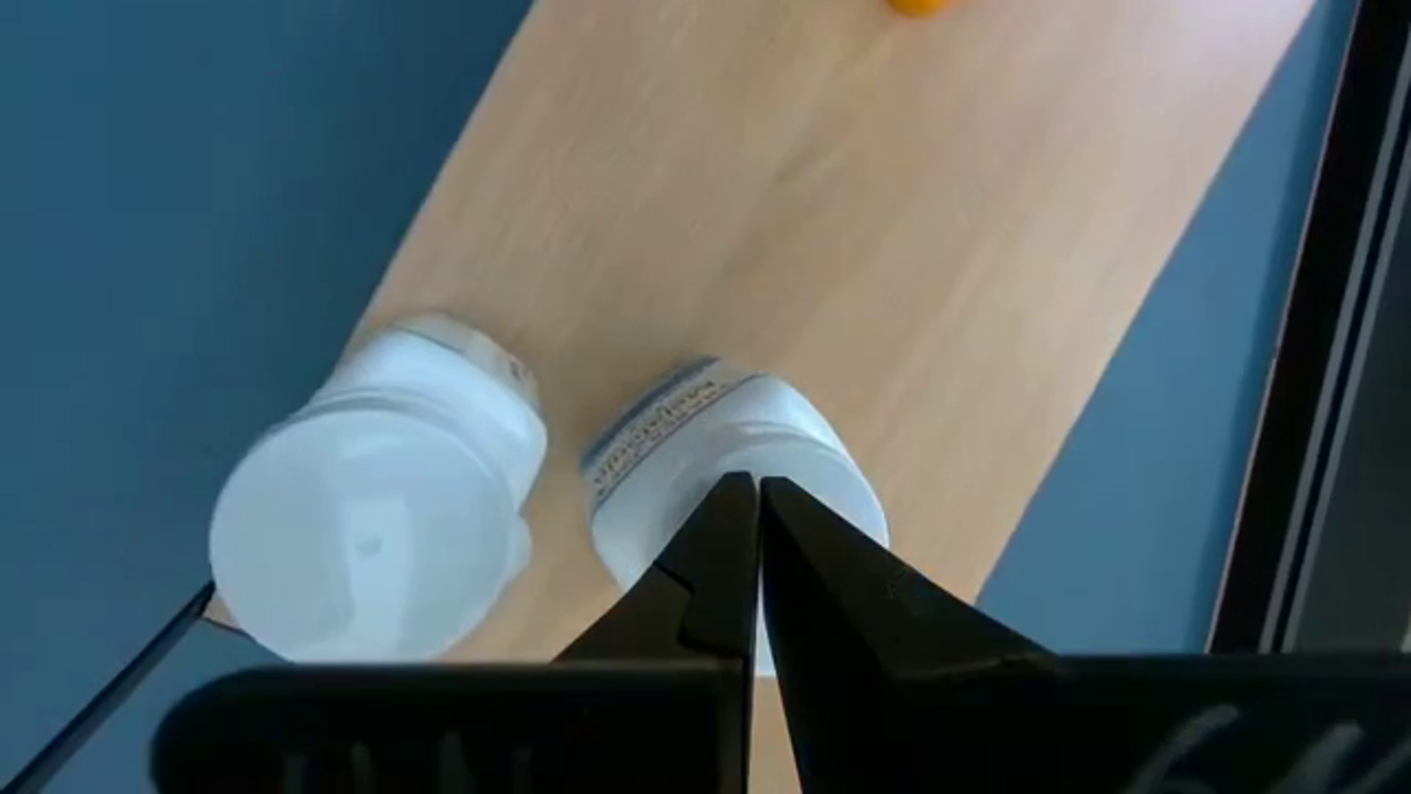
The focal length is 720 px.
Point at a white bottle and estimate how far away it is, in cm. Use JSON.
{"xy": [369, 532], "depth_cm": 8.8}
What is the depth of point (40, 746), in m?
0.200
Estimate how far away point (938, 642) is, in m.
0.061
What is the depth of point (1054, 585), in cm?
28.4
